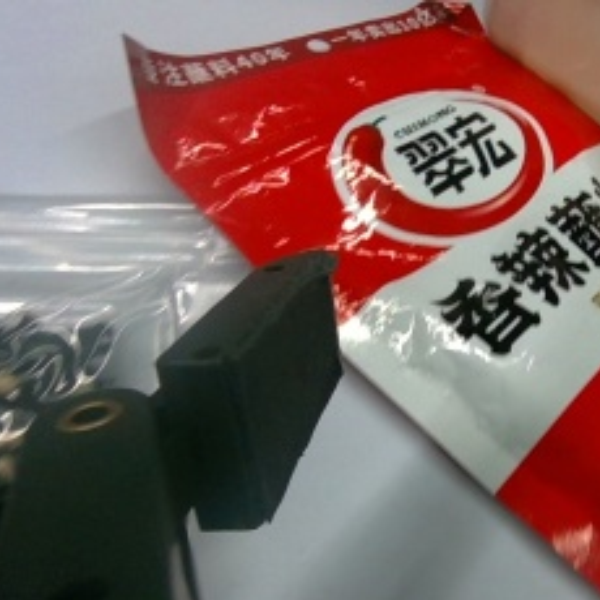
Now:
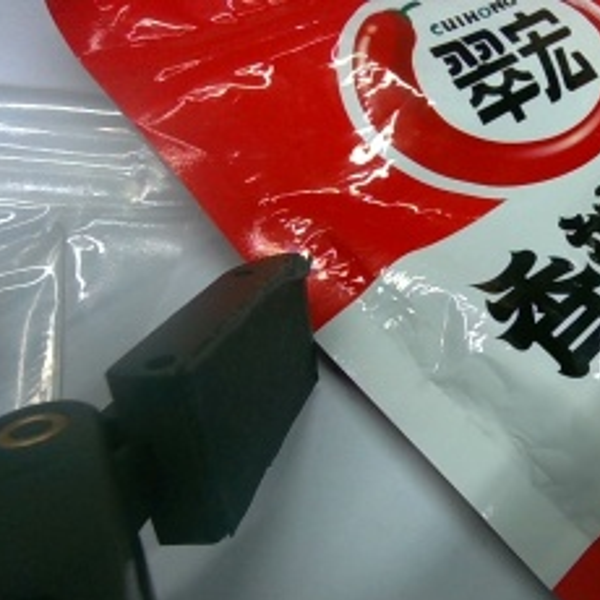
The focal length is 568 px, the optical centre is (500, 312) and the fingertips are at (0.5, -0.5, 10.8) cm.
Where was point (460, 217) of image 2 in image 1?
[421, 259]
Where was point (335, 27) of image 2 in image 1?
[328, 140]
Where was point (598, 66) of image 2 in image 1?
[517, 149]
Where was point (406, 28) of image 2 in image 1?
[377, 136]
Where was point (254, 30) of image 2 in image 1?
[274, 146]
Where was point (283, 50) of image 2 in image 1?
[295, 158]
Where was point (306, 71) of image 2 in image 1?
[311, 171]
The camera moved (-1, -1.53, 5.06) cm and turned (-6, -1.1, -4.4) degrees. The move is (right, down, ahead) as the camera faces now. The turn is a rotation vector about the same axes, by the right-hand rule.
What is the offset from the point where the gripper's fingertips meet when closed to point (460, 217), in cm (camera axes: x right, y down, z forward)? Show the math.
Same point in image 1: (421, 259)
Lens distortion: small
Corrected for the turn = (421, 259) rotated by (6, 1.1, 4.4) degrees = (438, 193)
Shift in y = 193 - 217 = -24 px
Pixels from centre = 193 - 312 = -119 px
Depth = (focal length · move down - pixels from centre · move ahead) / shift = (568 · (-1.53) - (-119) · 5.06) / (-24) = (-869.04 - (-602.14)) / (-24) = -266.9 / (-24) = 11.1 cm
Right of the camera = (x - centre x) · depth / focal length = (460 - 500) · 11.1 / 568 = -0.8 cm
Down from the camera = (y - centre y) · depth / focal length = (217 - 312) · 11.1 / 568 = -1.9 cm
Offset = (right, down, depth) - fingertips = (-0.8, -1.9, 11.1) - (0.5, -0.5, 10.8) = (-1.3, -1.4, 0.3) cm
Would closing now pinch that exact spot? maybe
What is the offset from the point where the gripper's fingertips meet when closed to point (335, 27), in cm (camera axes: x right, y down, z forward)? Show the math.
Same point in image 1: (328, 140)
Lens distortion: small
Corrected for the turn = (328, 140) rotated by (6, 1.1, 4.4) degrees = (350, 61)
Shift in y = 61 - 27 = 34 px
Pixels from centre = 61 - 312 = -251 px
Depth = (focal length · move down - pixels from centre · move ahead) / shift = (568 · (-1.53) - (-251) · 5.06) / 34 = (-869.04 - (-1270.06)) / 34 = 401.02 / 34 = 11.8 cm
Right of the camera = (x - centre x) · depth / focal length = (335 - 500) · 11.8 / 568 = -3.4 cm
Down from the camera = (y - centre y) · depth / focal length = (27 - 312) · 11.8 / 568 = -5.9 cm
Offset = (right, down, depth) - fingertips = (-3.4, -5.9, 11.8) - (0.5, -0.5, 10.8) = (-3.9, -5.4, 1.0) cm
Would closing now pinch that exact spot? no
